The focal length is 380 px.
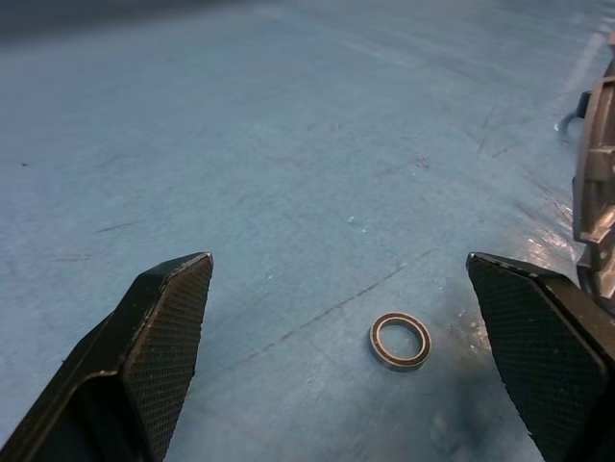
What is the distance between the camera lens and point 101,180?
173mm

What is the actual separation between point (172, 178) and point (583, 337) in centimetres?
16.5

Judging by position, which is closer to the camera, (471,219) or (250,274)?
(250,274)

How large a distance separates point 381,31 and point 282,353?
1.080 feet

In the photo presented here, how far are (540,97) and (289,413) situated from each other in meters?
0.284

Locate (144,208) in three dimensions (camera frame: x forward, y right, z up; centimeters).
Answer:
(16.2, -7.0, 1.0)

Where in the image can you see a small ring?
(401,341)

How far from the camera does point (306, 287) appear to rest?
0.459 feet

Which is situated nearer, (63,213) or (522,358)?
(522,358)

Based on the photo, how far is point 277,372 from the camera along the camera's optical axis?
117 millimetres

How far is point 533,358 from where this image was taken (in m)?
0.075

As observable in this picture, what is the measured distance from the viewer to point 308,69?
27.5 centimetres

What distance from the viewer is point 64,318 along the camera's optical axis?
12.3 centimetres

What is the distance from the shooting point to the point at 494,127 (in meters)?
0.237

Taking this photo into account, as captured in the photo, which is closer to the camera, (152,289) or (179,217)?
(152,289)

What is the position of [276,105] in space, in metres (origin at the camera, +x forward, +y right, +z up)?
(0.235, -0.019, 0.079)

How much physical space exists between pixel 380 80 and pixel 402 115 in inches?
1.98

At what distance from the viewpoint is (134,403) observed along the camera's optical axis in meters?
0.061
